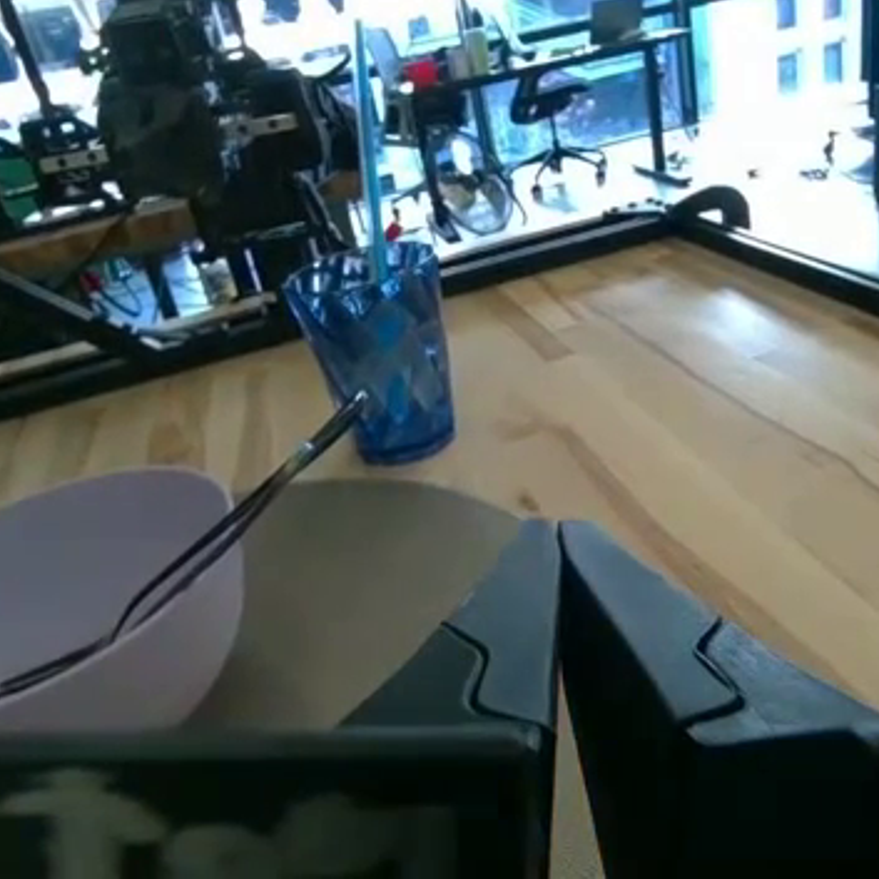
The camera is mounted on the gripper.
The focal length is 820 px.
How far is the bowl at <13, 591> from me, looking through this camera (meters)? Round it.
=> 0.35 meters
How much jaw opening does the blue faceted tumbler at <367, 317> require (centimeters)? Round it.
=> 7 centimeters
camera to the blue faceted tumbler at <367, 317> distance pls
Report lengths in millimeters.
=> 434 millimeters
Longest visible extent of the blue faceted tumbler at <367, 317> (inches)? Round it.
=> 5 inches
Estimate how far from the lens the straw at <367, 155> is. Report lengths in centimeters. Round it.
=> 45 centimeters
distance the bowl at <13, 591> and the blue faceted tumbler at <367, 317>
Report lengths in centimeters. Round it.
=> 21 centimeters
